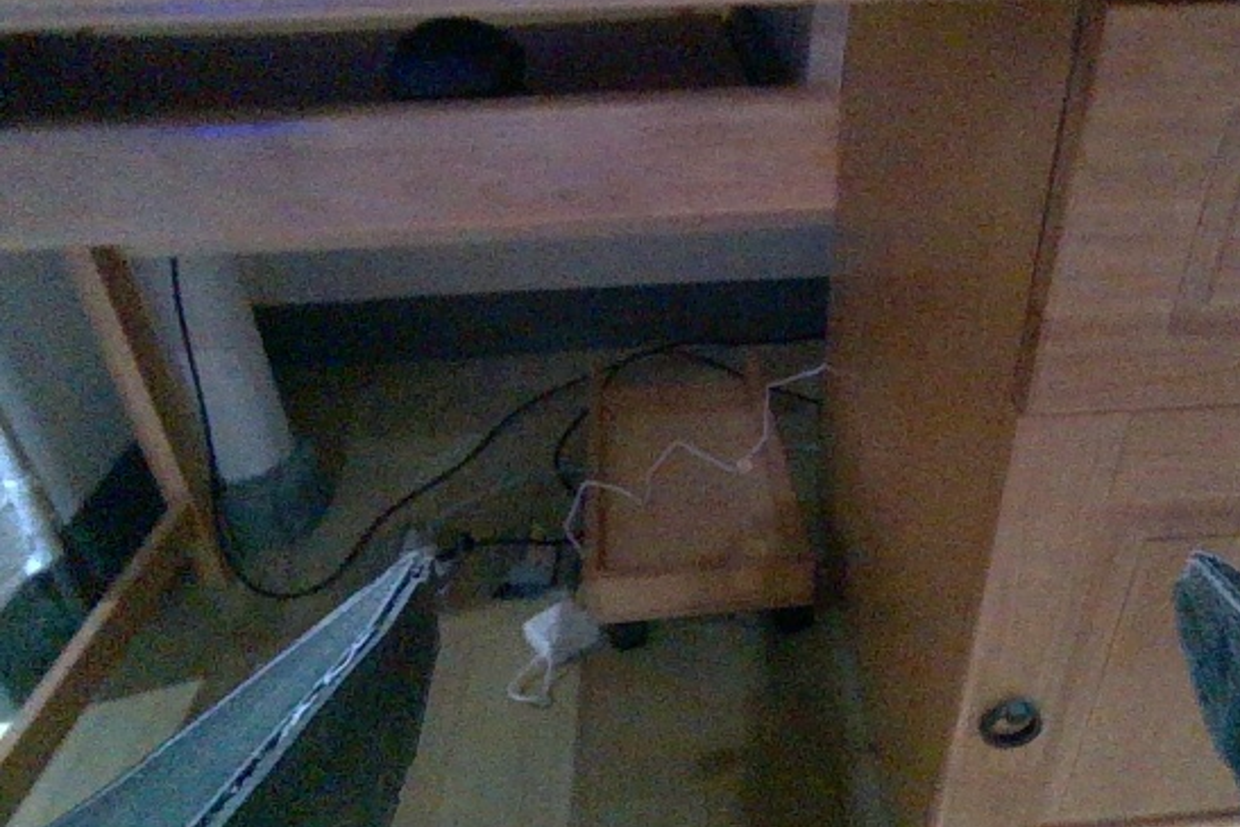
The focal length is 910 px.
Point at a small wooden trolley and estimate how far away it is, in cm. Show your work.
Position in the image: (692, 490)
Endpoints: (586, 491), (792, 474)
Size in pixels = sqrt((792 - 586)**2 + (491 - 474)**2) = 207 px
True size ~ 26.5 cm
Distance = focal length * true size / size in pixels = 910 * 26.5 / 207 = 116.5 cm
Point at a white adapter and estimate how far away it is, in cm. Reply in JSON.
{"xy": [551, 637], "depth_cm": 101.6}
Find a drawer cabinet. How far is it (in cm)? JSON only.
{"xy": [1225, 399], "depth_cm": 45.3}
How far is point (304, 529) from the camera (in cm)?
116.4
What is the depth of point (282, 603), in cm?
109.5
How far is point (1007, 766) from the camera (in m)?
0.610
